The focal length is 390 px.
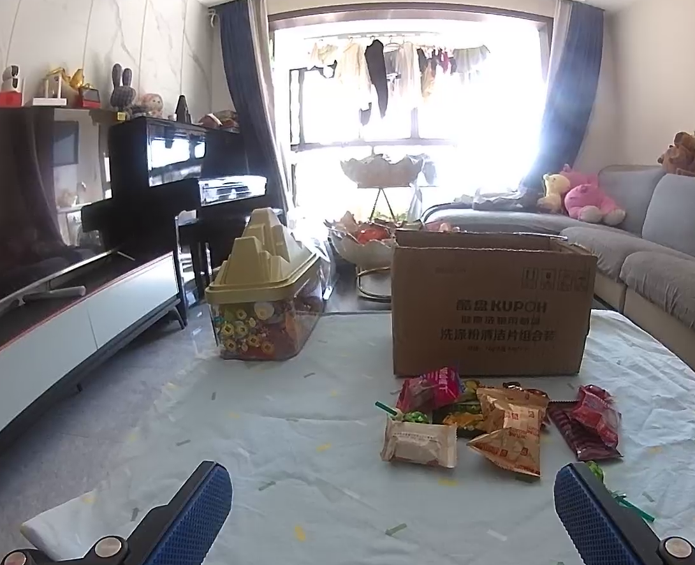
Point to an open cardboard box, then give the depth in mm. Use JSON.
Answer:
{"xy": [493, 308], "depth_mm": 399}

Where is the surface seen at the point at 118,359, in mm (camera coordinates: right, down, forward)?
(-1056, 302, 1554)

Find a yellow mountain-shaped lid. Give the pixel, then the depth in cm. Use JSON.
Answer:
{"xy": [264, 290], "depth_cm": 47.8}

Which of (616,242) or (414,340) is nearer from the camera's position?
(414,340)

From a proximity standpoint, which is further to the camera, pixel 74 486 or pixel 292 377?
pixel 74 486

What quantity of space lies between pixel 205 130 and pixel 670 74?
309.5 centimetres

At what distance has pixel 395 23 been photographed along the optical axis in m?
2.943

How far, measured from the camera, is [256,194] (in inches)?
102.82

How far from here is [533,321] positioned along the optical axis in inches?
15.62

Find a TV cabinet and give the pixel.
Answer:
[16,340]

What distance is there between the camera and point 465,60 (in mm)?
3172

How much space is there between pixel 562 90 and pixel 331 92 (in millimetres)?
2255

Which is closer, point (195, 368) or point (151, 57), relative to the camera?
point (195, 368)

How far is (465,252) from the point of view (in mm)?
388

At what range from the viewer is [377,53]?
3.164 m

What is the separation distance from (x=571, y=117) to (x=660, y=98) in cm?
78.7

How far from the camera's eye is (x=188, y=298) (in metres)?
2.132

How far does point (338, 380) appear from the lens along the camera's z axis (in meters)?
0.441

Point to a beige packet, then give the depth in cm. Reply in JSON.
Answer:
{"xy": [420, 445], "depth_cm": 28.6}

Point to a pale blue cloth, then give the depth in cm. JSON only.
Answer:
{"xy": [332, 525], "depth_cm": 23.3}

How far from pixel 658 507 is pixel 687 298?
40.58 inches

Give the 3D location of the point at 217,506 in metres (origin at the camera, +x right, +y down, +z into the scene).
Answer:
(-0.038, 0.059, 0.091)
